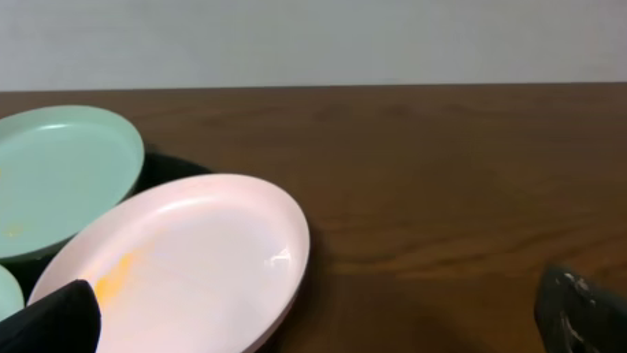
Query: Given 53 cm, is the white plate near [192, 272] nearer the camera than that?
Result: Yes.
Query: Find the distance between the back mint plate near [26, 171] and the camera. Reply in plain English.
Result: It's roughly 40.0 cm from the lens.
Query: How far off is the point at [300, 251] from whoever took this picture? Reply in plain English.
Result: Approximately 29.2 cm.
